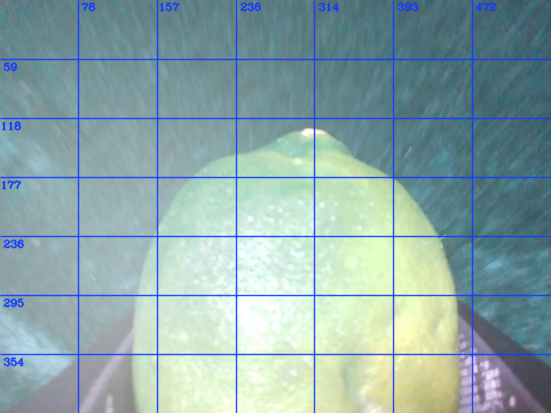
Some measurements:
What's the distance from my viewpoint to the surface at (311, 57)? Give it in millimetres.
157 mm
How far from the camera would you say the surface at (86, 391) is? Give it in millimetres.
93 mm
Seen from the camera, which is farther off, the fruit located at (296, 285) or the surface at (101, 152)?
the surface at (101, 152)
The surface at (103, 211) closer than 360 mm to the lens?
yes
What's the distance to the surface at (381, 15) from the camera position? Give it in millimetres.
157 mm
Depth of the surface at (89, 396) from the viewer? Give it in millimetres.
93 mm
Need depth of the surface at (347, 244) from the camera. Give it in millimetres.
83 mm
